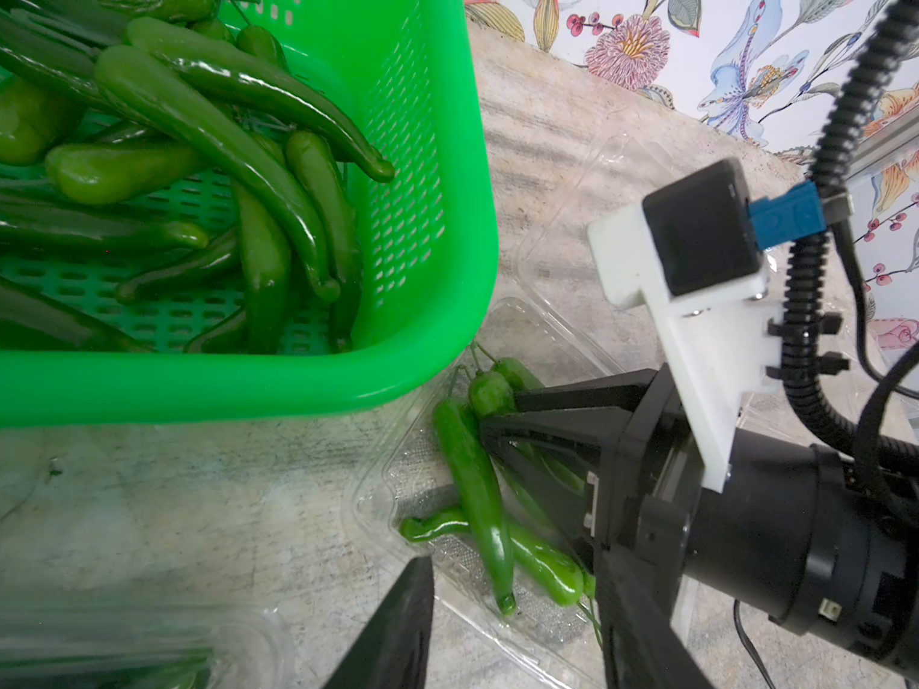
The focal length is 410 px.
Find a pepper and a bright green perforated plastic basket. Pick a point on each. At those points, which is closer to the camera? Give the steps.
Pepper: pixel (222, 71), depth: about 15.5 cm
Bright green perforated plastic basket: pixel (382, 53), depth: about 22.7 cm
Compare the depths: 15.5 < 22.7
Closer: pepper
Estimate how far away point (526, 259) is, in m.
0.295
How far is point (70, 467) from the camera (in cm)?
15.0
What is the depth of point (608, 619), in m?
0.087
